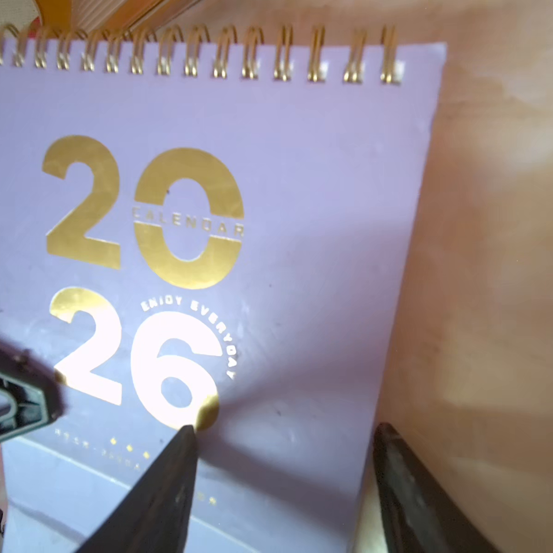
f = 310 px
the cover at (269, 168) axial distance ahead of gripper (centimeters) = 1.6
